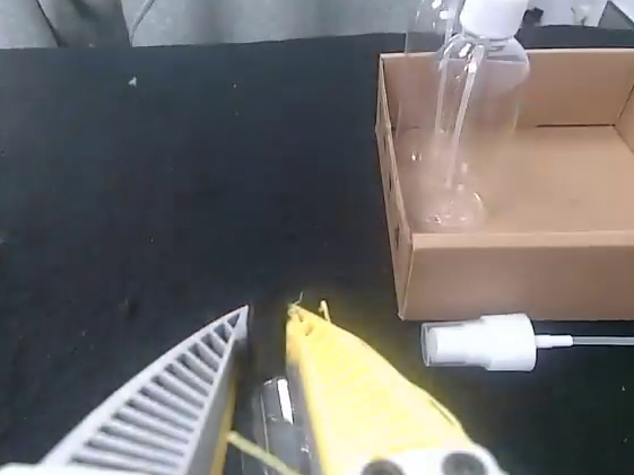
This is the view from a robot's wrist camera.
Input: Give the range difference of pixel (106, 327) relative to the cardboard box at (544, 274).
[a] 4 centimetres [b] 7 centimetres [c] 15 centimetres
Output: [a]
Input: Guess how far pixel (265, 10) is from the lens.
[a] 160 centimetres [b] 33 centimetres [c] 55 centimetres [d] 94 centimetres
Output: [c]
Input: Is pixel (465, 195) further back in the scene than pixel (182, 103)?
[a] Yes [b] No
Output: [b]
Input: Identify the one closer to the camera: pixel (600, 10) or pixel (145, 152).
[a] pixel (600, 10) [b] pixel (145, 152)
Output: [b]
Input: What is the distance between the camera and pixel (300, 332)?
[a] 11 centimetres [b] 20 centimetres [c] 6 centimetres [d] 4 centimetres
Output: [a]
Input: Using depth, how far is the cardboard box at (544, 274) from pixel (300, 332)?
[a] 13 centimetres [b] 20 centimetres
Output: [a]
